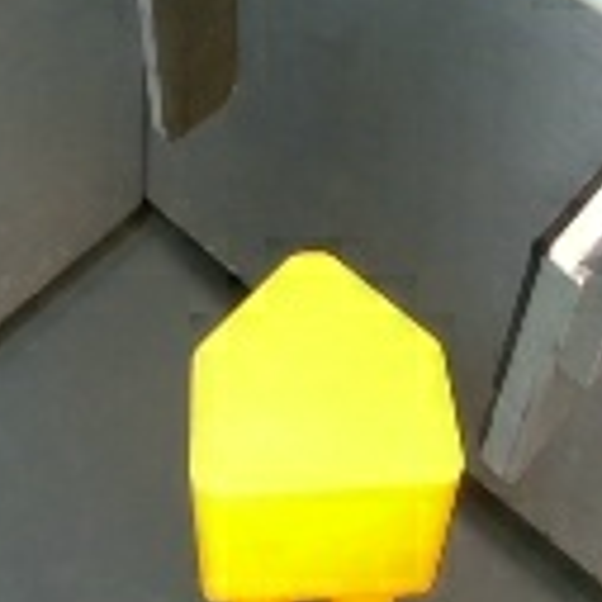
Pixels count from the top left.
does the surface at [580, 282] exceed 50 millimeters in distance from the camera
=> Yes.
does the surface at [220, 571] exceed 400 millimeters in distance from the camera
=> No.
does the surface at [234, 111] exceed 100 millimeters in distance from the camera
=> Yes.
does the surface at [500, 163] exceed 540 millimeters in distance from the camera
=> No.
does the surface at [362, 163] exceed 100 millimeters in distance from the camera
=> Yes.
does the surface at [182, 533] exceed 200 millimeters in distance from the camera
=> Yes.
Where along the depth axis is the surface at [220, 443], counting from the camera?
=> About 170 millimeters.
